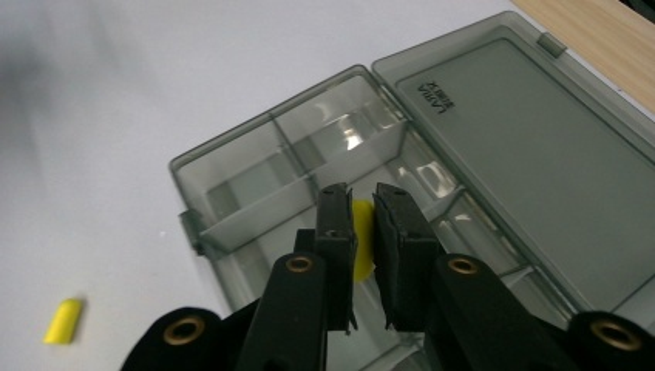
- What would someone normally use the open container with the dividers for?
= Sorting and storing small items
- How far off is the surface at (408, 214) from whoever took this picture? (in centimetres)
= 7.8
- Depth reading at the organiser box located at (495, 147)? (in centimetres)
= 21.5
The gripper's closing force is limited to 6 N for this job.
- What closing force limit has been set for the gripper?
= The gripper's closing force is limited to 6 N.
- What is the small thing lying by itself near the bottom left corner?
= A small yellow piece, like a foam earplug
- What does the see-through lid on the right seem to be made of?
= Translucent grey plastic
